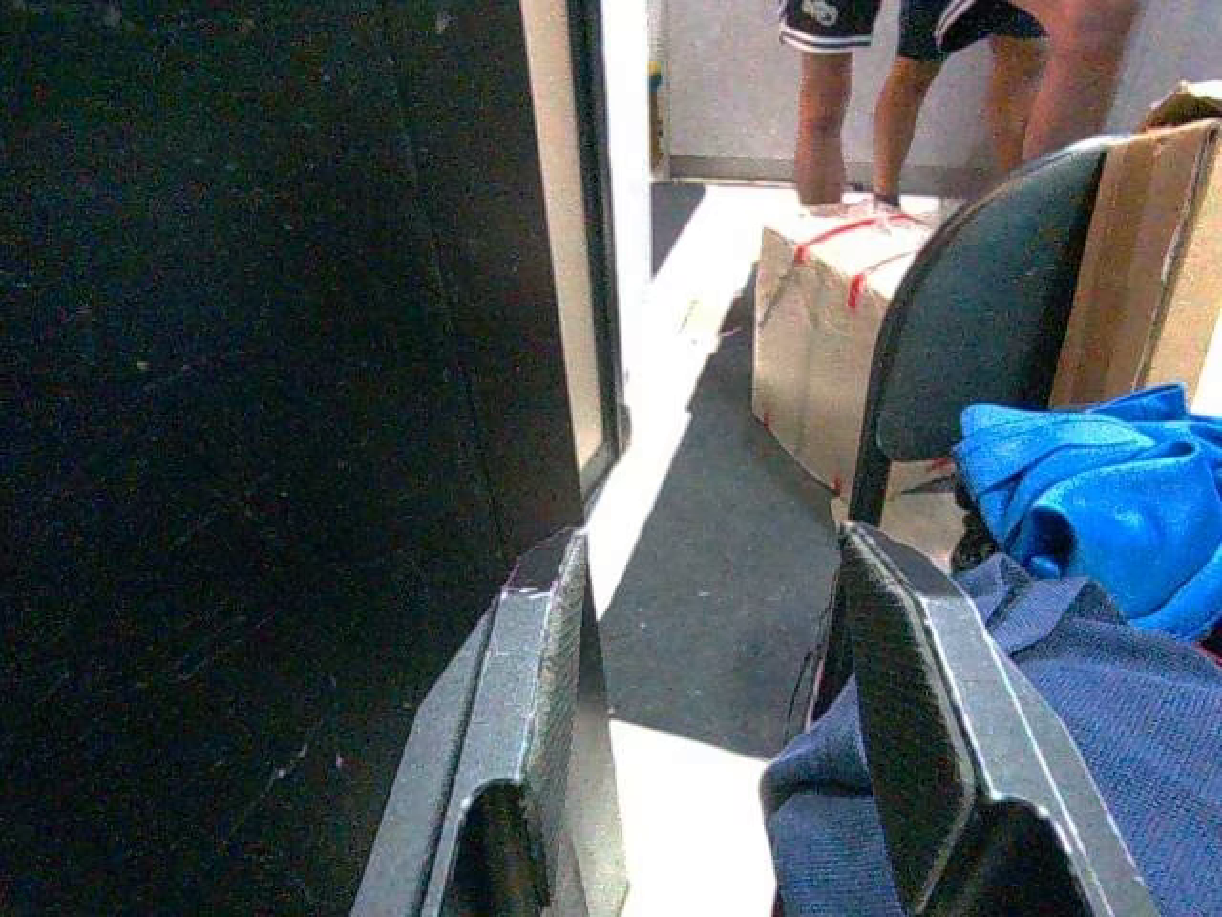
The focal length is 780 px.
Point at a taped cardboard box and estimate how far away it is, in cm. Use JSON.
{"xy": [829, 327], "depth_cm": 105.6}
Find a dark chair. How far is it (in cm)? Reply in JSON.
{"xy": [972, 308], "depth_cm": 43.0}
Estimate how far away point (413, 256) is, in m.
0.241
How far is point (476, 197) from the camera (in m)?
0.282
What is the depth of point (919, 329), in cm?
43.5
